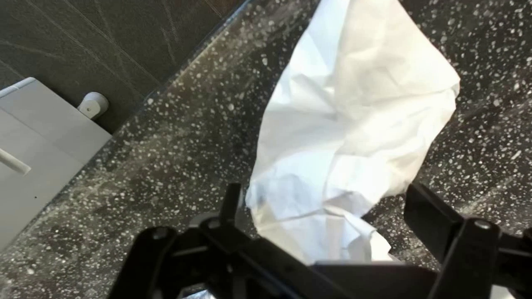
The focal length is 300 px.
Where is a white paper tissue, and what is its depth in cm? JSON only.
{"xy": [360, 107], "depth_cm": 14.7}
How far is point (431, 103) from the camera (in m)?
0.152
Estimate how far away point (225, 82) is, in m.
0.162
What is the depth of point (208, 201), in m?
0.204
